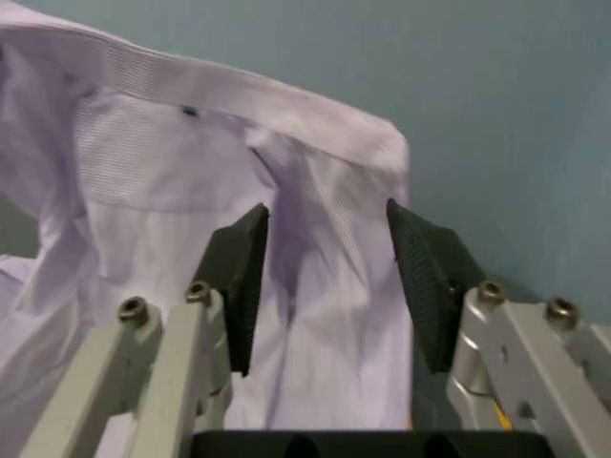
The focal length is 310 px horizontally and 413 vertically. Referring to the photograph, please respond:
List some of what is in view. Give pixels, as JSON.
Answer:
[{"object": "shirt", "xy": [162, 161]}]

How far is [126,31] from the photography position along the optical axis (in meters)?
0.522
